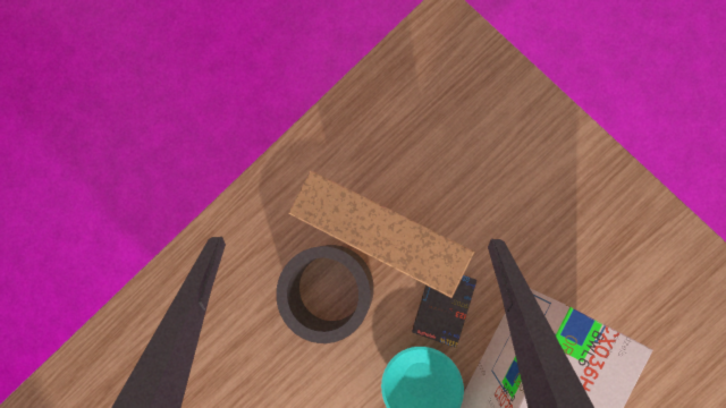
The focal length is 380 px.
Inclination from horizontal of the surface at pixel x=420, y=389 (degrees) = 0
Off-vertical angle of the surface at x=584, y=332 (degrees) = 90
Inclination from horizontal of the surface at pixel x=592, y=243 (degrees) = 0
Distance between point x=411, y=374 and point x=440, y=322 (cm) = 6.8
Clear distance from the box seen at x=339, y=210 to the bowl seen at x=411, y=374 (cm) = 8.5
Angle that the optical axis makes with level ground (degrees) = 83
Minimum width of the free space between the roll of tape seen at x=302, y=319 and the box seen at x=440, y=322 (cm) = 5.2
